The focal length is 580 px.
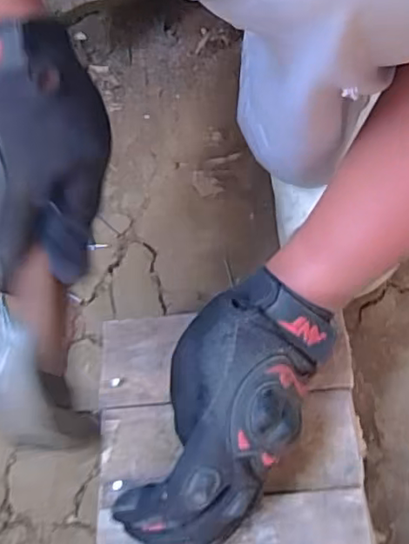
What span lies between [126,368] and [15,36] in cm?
23.7

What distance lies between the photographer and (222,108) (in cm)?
56.9

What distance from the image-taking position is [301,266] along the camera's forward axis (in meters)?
0.346

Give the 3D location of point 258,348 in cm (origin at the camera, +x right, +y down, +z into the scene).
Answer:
(3.3, 4.0, 34.2)

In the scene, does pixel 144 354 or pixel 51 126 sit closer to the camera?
pixel 51 126

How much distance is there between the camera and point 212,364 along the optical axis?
1.118 feet

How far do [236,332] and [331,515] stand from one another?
0.437 ft

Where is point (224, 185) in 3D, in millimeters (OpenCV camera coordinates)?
(20, -86, 543)

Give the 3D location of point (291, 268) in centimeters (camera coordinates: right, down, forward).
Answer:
(5.4, -0.5, 35.0)

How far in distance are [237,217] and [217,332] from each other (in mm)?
203

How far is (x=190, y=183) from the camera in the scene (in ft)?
1.801

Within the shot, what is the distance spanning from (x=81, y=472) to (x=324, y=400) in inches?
8.23

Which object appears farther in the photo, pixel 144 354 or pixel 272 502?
pixel 144 354

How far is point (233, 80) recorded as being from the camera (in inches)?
22.78

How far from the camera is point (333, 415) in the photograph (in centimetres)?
40.3

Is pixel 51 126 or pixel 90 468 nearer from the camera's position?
pixel 51 126

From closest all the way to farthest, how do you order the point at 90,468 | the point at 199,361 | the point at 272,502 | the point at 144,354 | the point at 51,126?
the point at 51,126, the point at 199,361, the point at 272,502, the point at 144,354, the point at 90,468

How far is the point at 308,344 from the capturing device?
0.362 metres

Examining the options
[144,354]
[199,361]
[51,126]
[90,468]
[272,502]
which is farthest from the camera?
[90,468]

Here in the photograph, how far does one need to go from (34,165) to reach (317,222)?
161mm

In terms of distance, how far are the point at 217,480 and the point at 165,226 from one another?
0.265m

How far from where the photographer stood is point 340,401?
404mm

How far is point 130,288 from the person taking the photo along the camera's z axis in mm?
533
